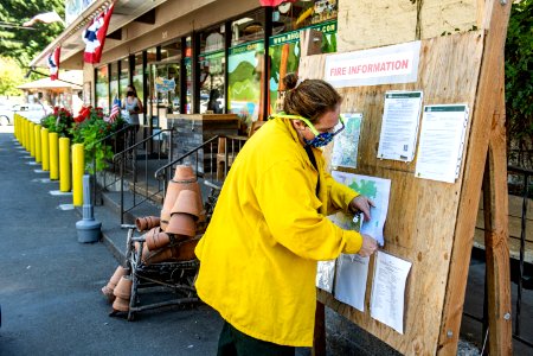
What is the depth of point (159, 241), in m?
4.04
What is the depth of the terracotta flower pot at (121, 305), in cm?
411.3
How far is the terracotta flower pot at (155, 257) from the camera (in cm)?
412.9
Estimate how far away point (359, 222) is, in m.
2.25
